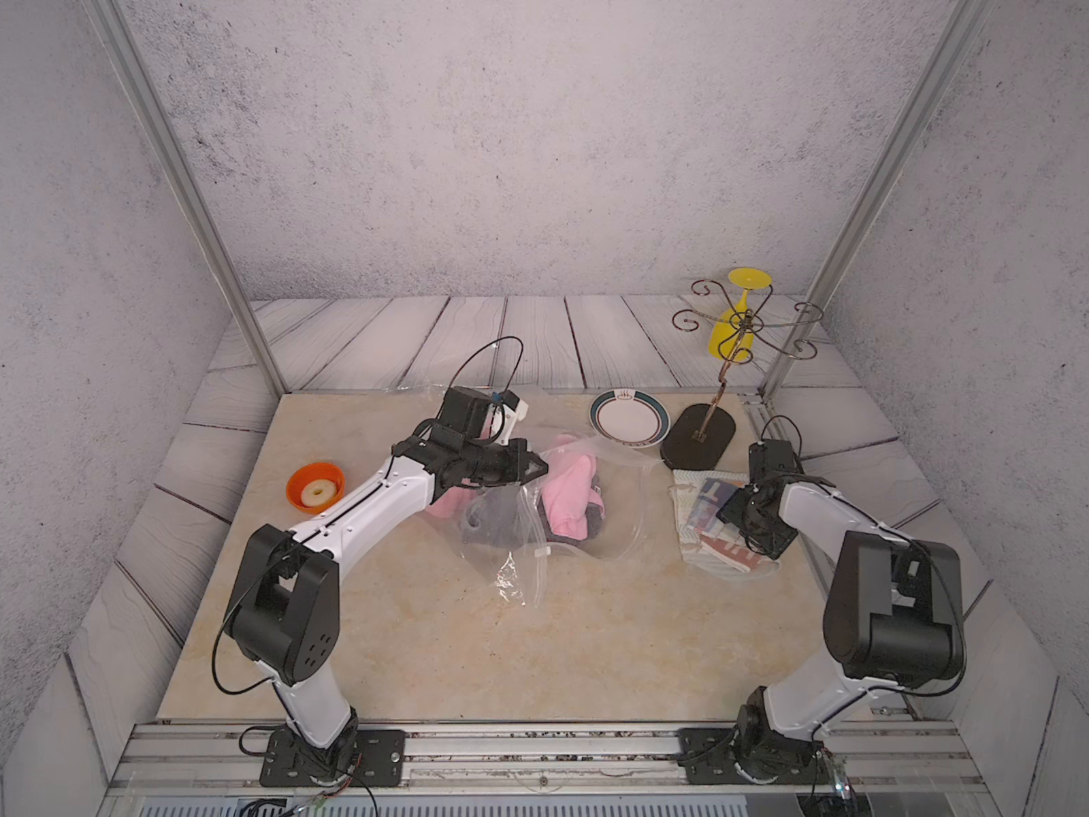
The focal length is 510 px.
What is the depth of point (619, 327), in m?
1.147
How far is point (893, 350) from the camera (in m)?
0.884
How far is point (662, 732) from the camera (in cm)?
77.9
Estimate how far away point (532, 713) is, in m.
0.792
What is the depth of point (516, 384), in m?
1.259
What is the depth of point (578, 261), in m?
1.024
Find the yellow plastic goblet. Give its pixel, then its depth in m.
(732, 334), 0.891 m
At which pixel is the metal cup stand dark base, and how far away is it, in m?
(708, 430), 1.111 m
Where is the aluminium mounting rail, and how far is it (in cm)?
(933, 758), 75.6 cm
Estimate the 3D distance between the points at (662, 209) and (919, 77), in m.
0.397
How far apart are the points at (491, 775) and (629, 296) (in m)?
0.901
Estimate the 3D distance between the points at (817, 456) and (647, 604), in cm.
53.4
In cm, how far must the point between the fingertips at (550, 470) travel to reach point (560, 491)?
7.4
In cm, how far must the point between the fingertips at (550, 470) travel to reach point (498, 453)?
12.0
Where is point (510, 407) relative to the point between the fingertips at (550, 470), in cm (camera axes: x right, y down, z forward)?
-6.5, -10.1, -4.1
